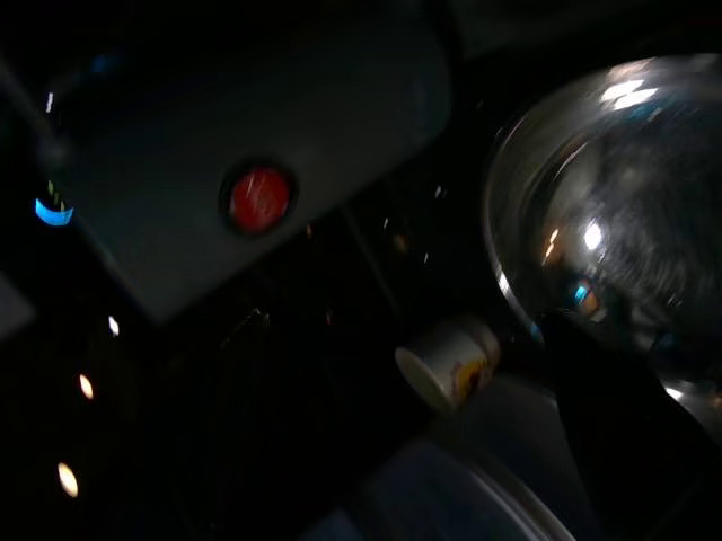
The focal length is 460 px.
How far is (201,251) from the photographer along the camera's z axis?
251mm

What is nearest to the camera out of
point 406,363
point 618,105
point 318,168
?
point 618,105

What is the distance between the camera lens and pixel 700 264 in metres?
0.202

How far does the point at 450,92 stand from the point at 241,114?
14.7 cm

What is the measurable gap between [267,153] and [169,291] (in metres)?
0.093

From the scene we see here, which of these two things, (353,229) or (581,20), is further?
(353,229)

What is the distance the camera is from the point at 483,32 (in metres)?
0.301

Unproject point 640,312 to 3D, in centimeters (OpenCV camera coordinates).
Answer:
(13.5, 2.1, 22.4)

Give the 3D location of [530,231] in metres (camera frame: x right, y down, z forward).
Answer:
(0.086, -0.020, 0.239)

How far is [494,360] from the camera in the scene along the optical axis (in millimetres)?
427

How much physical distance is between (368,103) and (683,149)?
173 mm

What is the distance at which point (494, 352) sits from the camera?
1.391 feet

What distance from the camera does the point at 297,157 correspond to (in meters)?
0.266

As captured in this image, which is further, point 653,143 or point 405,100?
point 405,100

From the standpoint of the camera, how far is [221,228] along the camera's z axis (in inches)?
9.92

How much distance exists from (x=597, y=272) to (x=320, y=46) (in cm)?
21.7

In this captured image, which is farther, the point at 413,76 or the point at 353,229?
the point at 353,229

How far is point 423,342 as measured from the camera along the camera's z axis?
439mm

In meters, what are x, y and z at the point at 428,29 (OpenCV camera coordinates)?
(0.044, -0.168, 0.320)

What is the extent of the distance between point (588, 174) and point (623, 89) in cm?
4.2

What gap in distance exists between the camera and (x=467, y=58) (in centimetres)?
31.5

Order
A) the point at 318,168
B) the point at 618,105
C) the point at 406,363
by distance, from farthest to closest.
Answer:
the point at 406,363, the point at 318,168, the point at 618,105
